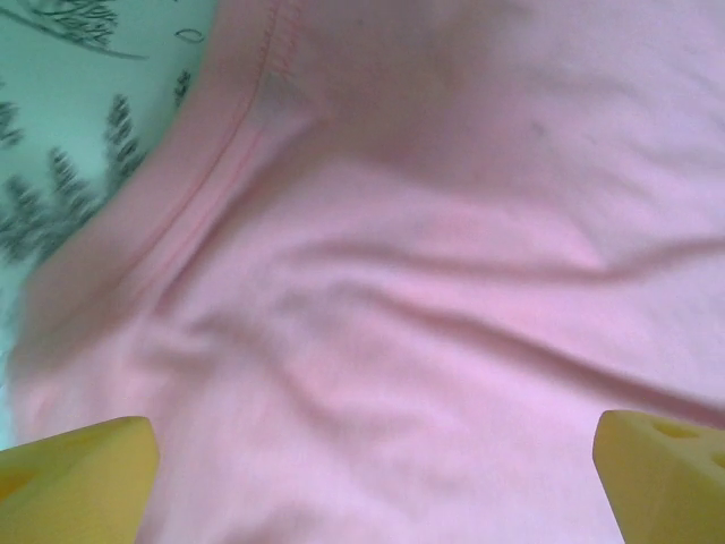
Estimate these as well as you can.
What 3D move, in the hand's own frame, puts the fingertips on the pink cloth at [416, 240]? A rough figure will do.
1 cm right, then 2 cm up, then 7 cm forward.
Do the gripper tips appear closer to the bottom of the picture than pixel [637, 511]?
No.
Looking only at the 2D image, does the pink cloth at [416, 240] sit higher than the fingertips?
Yes.
